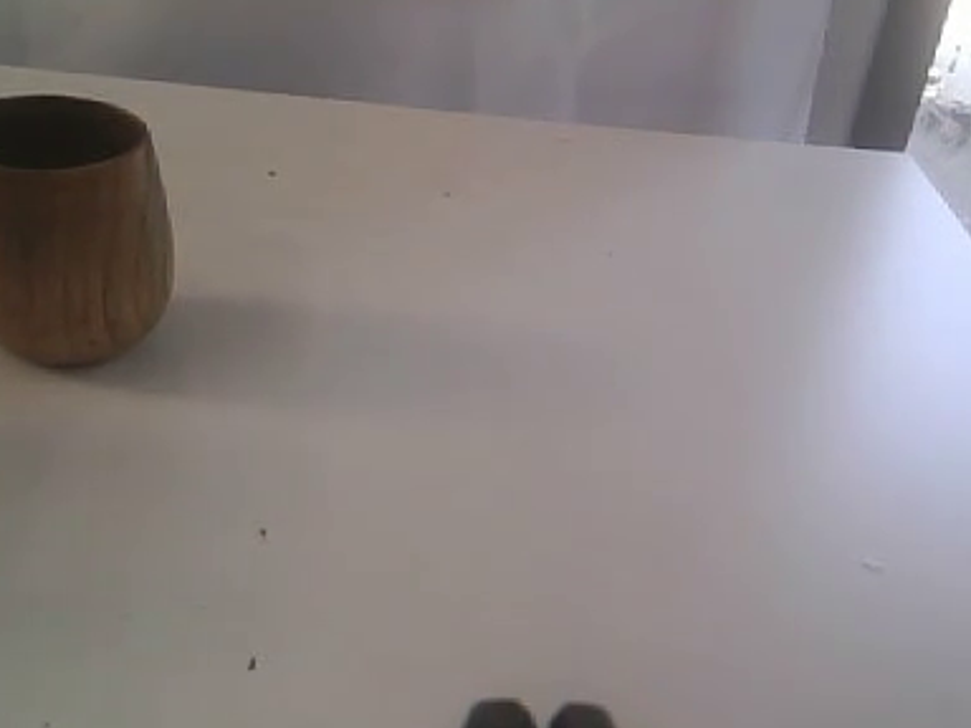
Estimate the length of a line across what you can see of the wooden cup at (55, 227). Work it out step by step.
Actual span ≈ 9.7 cm
Edges: (50, 96), (62, 367)
Apparent span = √((62 − 50)² + (367 − 96)²) = 271 px
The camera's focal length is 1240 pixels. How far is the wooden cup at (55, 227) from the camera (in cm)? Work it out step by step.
Distance = focal length × actual span ÷ apparent span = 1240 × 9.7 ÷ 271 = 44.4 cm
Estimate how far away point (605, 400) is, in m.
0.48
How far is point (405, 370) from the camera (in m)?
0.48
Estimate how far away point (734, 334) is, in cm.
53.1
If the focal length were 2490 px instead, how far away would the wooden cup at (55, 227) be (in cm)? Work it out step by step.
Distance = focal length × actual span ÷ apparent span = 2490 × 9.7 ÷ 271 = 89.1 cm
